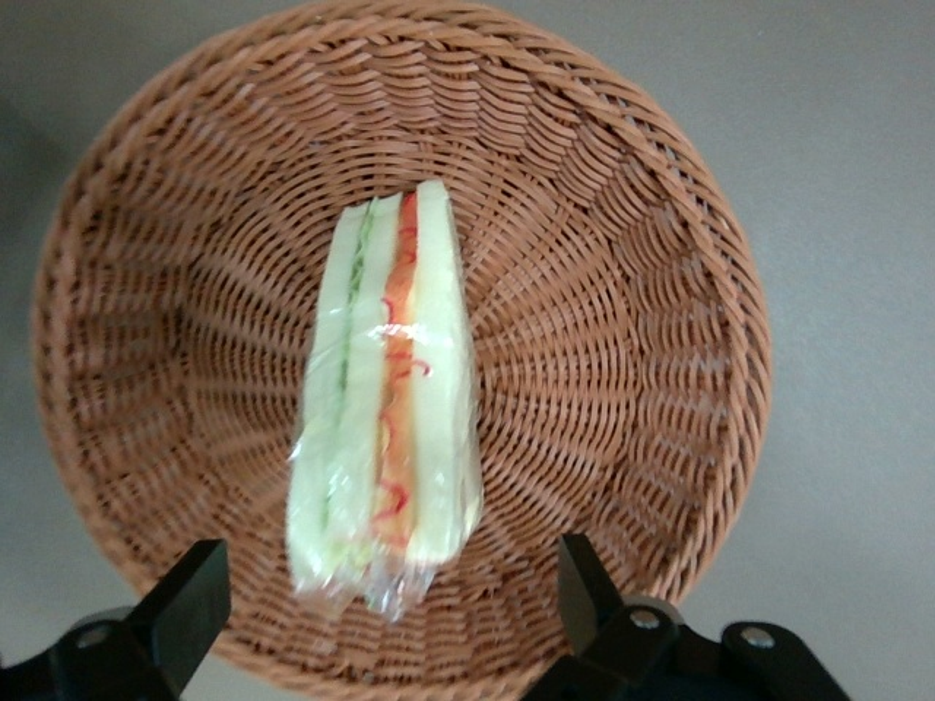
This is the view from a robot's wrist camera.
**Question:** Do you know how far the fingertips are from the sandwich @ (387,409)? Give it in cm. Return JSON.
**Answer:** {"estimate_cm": 4}

